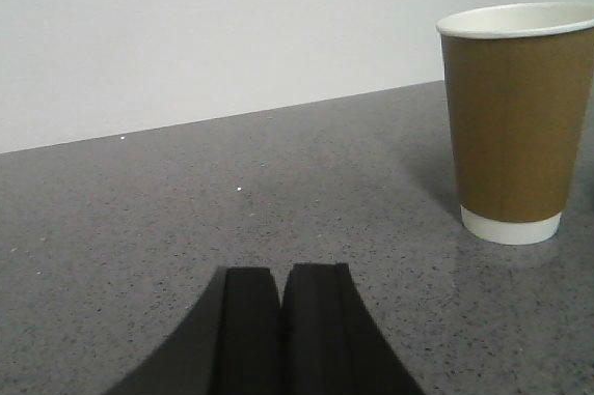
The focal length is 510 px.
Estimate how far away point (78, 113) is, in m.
0.627
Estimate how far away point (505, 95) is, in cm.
27.3
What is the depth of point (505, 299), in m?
0.272
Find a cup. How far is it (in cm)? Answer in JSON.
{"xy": [519, 60], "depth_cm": 26.1}
